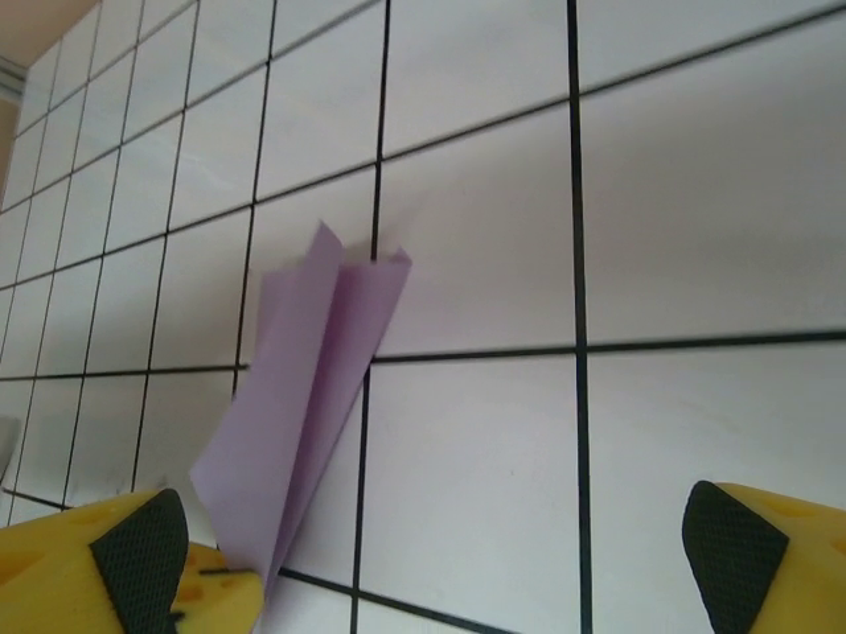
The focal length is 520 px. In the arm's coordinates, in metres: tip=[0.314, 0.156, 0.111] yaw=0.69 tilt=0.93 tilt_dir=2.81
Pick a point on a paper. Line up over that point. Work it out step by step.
Paper: pixel (324, 311)
Spot straight below the gripper: (608, 493)
Gap right in the picture: about -0.097 m
Gap up in the picture: about 0.073 m
Picture right, in the arm's axes = (cos(yaw), sin(yaw)) = (cos(0.69), sin(0.69)) = (0.771, 0.637)
Picture up, in the arm's axes = (-sin(yaw), cos(yaw)) = (-0.637, 0.771)
Move = gap right * picture right + gap up * picture up = -0.097 * (0.771, 0.637) + 0.073 * (-0.637, 0.771) = (-0.121, -0.006) m
Goal = tip + move = (0.314, 0.156) + (-0.121, -0.006) = (0.193, 0.150) m
Distance to move = sqrt((-0.121)^2 + (-0.006)^2) = 0.121 m
Lined up before the move (within 0.02 m)? 0.121 >= 0.02, so no
